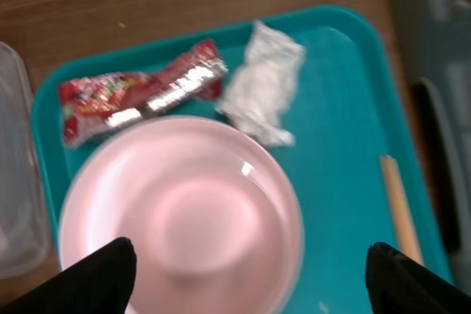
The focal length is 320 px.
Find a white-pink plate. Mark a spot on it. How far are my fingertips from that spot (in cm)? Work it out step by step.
Where the fingertips would meet: at (249, 255), depth ≈ 9.5 cm
White-pink plate: at (180, 187), depth ≈ 25.3 cm
Forward = object depth − fingertip depth = 25.3 − 9.5 = 15.8 cm
Right of the fingertips ≈ -5.6 cm
Down from the fingertips ≈ 0.2 cm
Straight-line distance = √(forward² + right² + down²) = √(15.8² + (-5.6)² + 0.2²) = 16.8 cm
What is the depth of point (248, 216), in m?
0.253
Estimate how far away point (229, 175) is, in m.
0.252
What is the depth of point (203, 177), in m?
0.252
